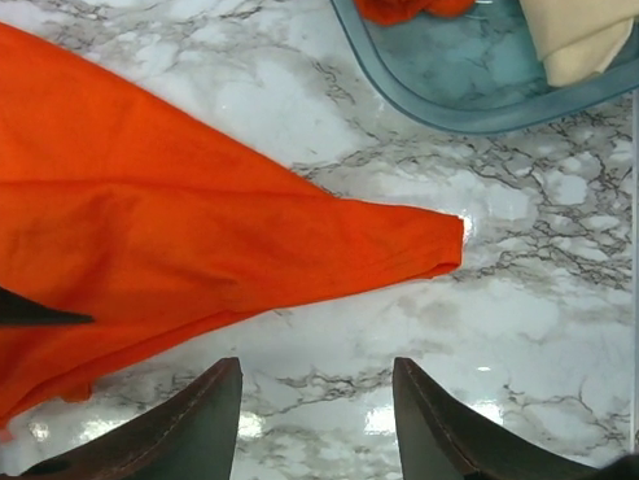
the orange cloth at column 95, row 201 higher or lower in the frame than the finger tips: higher
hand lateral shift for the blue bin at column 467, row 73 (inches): right: 3.9
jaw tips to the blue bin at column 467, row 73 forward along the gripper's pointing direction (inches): 10.6
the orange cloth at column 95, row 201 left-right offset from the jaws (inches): left: 6.2
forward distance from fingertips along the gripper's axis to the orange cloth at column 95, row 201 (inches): 7.7
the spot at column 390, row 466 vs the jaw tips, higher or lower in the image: lower
